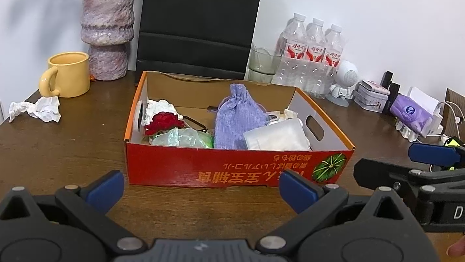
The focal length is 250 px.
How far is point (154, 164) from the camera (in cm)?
28.2
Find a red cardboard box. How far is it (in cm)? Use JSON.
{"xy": [151, 165], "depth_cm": 28.2}
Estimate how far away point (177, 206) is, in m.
0.28
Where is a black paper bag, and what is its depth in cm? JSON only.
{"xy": [200, 5], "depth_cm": 49.7}
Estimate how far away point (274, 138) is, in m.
0.33
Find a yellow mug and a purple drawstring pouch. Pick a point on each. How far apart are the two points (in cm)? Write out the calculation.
Yellow mug: at (66, 79), depth ≈ 44.9 cm
Purple drawstring pouch: at (238, 114), depth ≈ 39.7 cm
Difference in the image plane ≈ 35.0 cm
Depth difference = 44.9 − 39.7 = 5.2 cm
Straight-line distance = √(difference in the image plane² + depth difference²) = √(35.0² + 5.2²) = 35.4 cm
